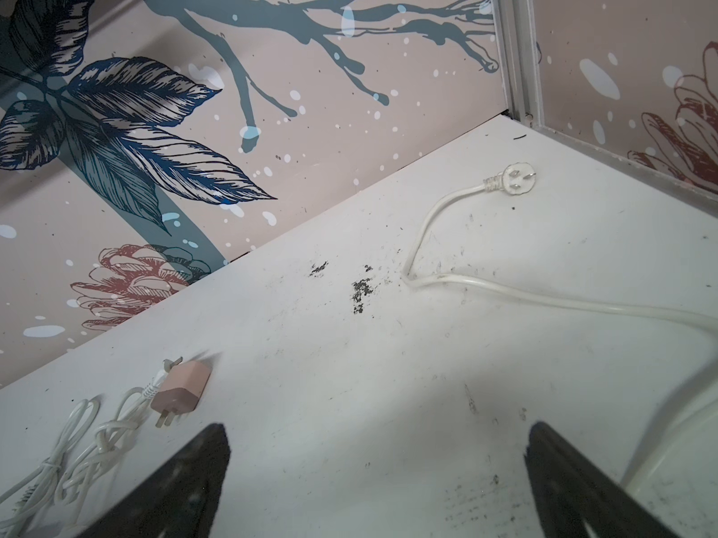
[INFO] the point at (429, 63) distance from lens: 17.4 inches
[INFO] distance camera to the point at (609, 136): 13.7 inches
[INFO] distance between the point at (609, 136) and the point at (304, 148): 16.6 inches
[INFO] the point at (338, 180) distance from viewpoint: 20.7 inches
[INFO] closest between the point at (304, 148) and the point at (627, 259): The point at (627, 259)
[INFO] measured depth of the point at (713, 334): 6.5 inches
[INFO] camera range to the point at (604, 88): 12.8 inches
